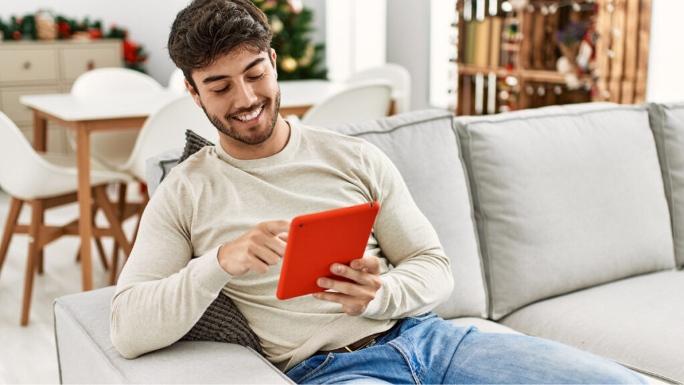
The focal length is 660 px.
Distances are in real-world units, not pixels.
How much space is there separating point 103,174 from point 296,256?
1.97m

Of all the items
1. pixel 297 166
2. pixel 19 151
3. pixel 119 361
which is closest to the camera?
pixel 119 361

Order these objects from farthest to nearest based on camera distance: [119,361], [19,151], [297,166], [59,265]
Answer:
[59,265], [19,151], [297,166], [119,361]

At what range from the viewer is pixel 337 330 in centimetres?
121

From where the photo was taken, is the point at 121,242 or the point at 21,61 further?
the point at 21,61

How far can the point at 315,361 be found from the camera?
1.18 metres

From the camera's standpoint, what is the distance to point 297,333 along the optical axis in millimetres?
1205

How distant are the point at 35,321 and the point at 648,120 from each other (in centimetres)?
229

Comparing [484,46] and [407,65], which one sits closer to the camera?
[484,46]

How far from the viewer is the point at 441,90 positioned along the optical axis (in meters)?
4.94

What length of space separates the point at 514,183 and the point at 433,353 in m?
0.63

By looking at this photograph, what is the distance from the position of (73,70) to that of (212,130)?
2.80m

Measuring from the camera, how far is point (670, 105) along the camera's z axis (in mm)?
1966

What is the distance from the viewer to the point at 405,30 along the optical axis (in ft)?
16.8

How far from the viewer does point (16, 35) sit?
4742 mm

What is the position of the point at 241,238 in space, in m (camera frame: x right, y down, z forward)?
(-0.15, 0.07, 1.02)

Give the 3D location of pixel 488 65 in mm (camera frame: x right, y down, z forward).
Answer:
(880, -760, 3982)

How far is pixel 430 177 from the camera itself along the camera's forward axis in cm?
156

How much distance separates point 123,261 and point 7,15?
2831 mm

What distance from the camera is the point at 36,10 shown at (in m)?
5.09

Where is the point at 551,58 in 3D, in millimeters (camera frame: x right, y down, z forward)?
(1110, -710, 3516)

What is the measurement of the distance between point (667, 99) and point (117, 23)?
4131 millimetres
